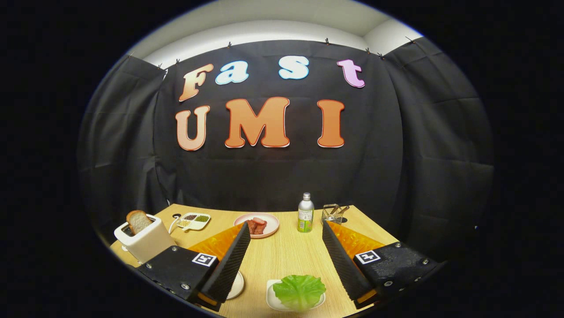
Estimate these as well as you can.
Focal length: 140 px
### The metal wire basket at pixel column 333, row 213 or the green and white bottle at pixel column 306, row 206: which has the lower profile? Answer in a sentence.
It's the metal wire basket.

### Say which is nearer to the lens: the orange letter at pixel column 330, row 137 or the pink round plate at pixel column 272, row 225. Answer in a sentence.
The nearer one is the pink round plate.

